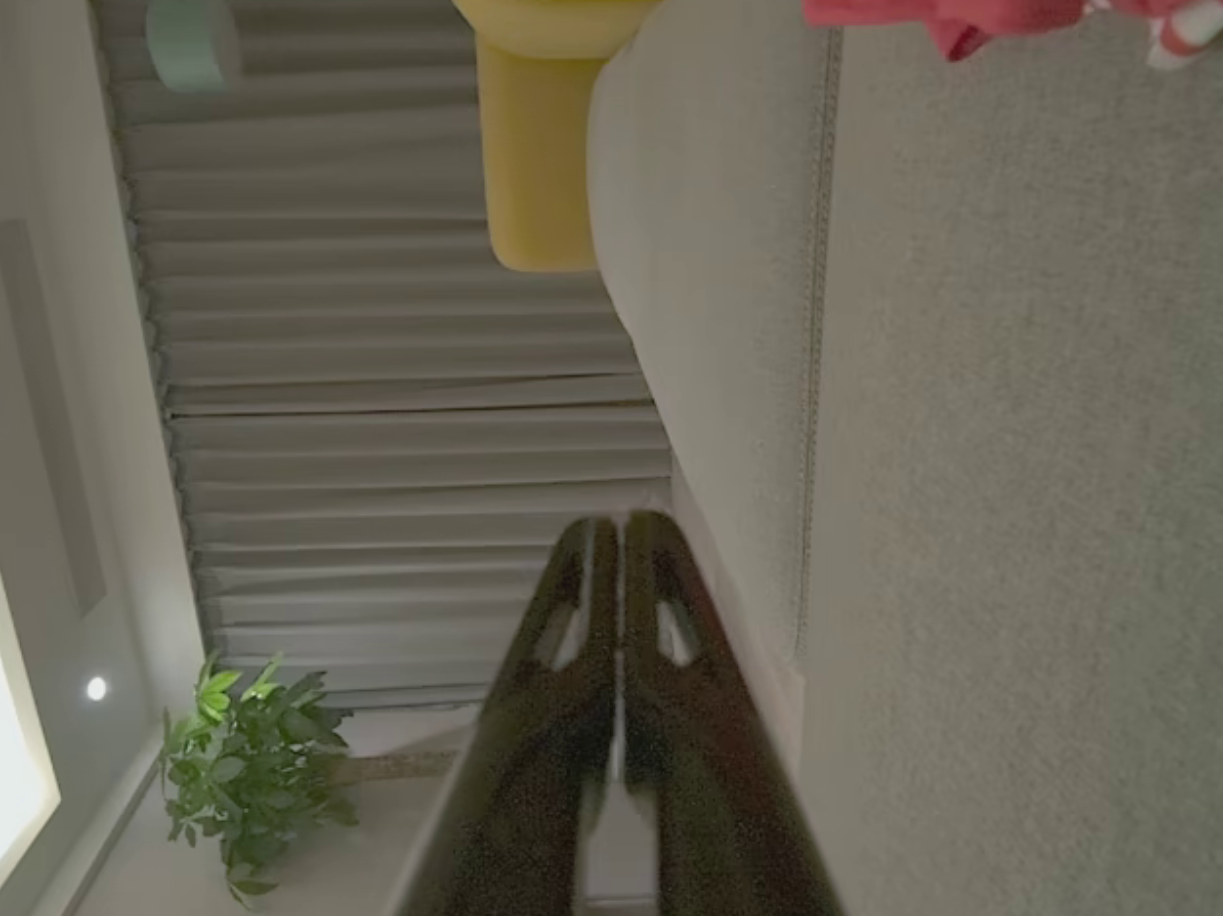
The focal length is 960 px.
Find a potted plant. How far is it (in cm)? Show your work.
Pixel: (249, 750)
Opposite edges: (164, 787), (332, 774)
Size in the image = sqrt((332 - 164)^2 + (787 - 774)^2) = 169 px
True size ≈ 58.4 cm
Depth = focal length * true size / size in the image = 960 * 58.4 / 169 = 331.7 cm
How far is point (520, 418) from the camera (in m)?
3.967
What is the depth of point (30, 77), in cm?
337.6
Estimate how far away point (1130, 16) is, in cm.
17.4
